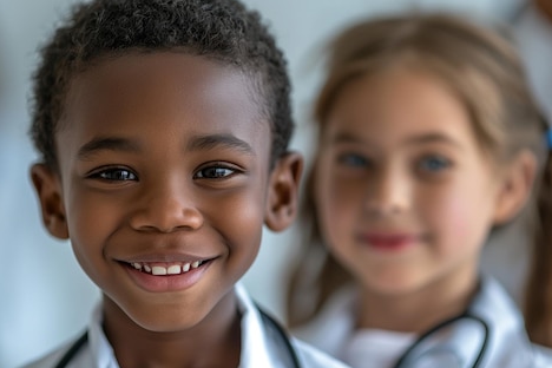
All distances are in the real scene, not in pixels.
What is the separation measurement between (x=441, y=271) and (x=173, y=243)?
1.84ft

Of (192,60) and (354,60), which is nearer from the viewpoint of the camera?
(192,60)

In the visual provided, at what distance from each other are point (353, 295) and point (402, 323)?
12 centimetres

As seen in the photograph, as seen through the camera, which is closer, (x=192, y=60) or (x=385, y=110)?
(x=192, y=60)

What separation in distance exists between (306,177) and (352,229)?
285mm

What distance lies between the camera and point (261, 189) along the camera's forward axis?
83cm

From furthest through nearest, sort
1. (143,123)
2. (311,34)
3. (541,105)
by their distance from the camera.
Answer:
1. (311,34)
2. (541,105)
3. (143,123)

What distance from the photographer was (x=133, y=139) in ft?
2.51

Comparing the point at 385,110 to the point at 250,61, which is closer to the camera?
the point at 250,61

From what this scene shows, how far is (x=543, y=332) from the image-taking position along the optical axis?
1.40 m

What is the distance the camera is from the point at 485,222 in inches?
50.5

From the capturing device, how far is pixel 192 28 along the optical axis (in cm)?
80

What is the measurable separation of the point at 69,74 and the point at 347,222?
51cm

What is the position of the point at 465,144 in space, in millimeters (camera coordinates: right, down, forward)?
(229, -48, 1246)

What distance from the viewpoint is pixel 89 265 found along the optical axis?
0.80 m

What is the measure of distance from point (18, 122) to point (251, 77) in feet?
7.31

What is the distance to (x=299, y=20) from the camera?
2.79m

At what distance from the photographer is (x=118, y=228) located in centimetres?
78

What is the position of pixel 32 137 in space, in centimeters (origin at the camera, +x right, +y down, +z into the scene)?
(-22, -4, 91)

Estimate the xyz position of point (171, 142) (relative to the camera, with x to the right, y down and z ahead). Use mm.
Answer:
(-77, -31, 763)

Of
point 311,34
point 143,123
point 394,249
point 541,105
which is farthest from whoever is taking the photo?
point 311,34

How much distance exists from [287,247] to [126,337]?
190 cm

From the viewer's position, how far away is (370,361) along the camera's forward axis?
48.5 inches
